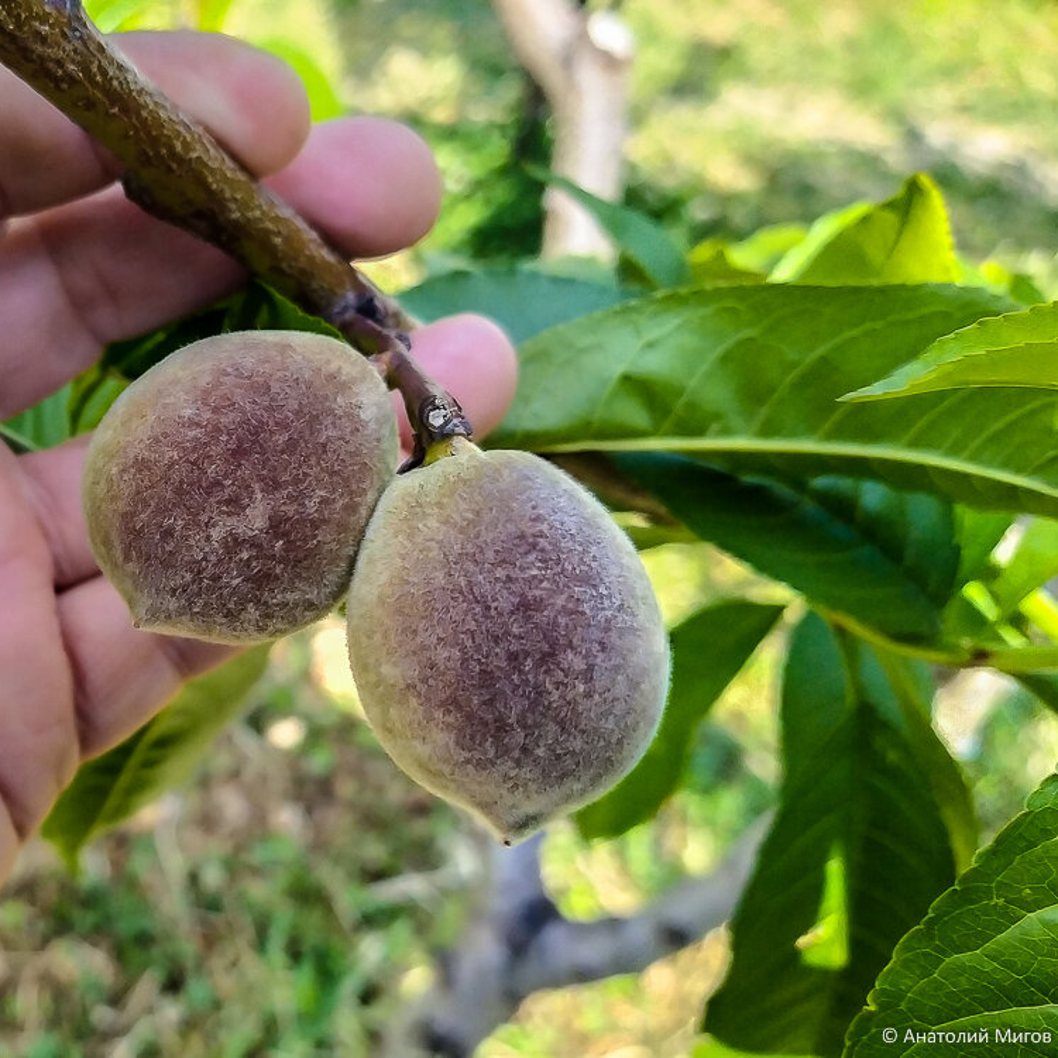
Query: Find the depth of the point at 265,487. Round it.
Result: 7 inches
Query: Find the depth of the unripe peach located at 504,638. Round it.
Result: 6 inches
Query: Find the depth of the green leaf located at 821,538. Round it.
Result: 8 inches
Query: Find the depth of the point at 858,306. Round it.
Result: 8 inches
